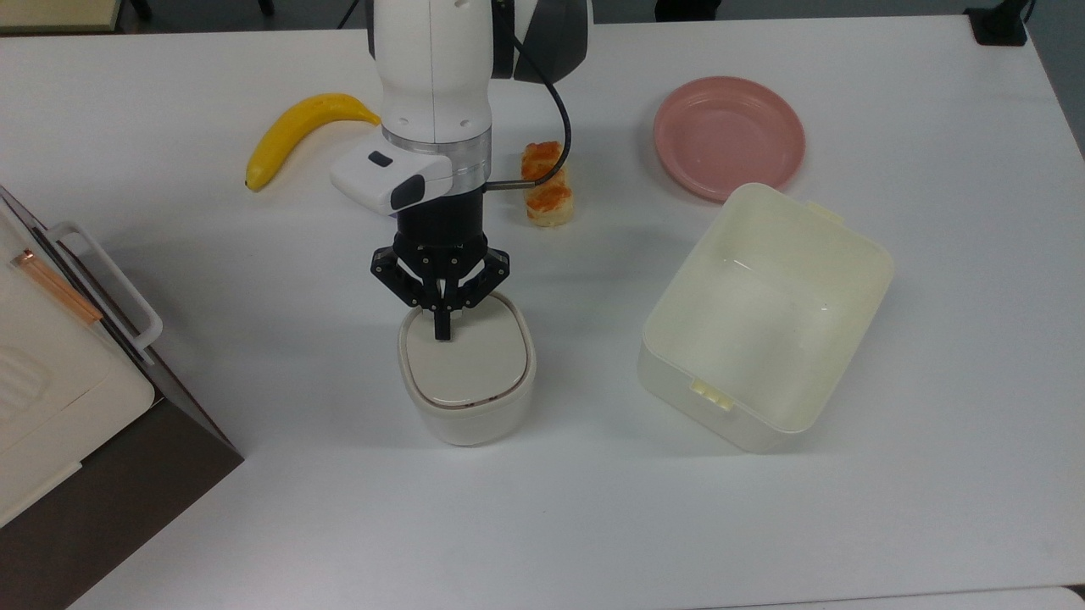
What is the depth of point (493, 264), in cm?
69.7
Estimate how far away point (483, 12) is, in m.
0.534
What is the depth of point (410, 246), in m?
0.672
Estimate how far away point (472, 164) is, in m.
0.599
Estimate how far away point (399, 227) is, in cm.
65.5
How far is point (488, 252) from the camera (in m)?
0.690
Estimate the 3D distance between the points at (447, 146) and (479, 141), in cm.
2.8
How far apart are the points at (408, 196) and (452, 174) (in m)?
0.041
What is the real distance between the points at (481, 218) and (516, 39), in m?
0.150
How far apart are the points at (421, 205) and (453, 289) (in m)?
0.105
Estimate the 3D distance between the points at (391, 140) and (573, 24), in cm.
17.6
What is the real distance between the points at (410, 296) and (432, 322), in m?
0.041
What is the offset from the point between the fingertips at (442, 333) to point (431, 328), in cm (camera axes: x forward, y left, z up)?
-1.4, 0.9, 0.5
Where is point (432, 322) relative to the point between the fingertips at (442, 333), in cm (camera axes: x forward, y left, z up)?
-1.9, 0.7, 1.1
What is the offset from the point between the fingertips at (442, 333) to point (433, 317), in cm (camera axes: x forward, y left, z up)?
-2.3, 0.5, 1.6
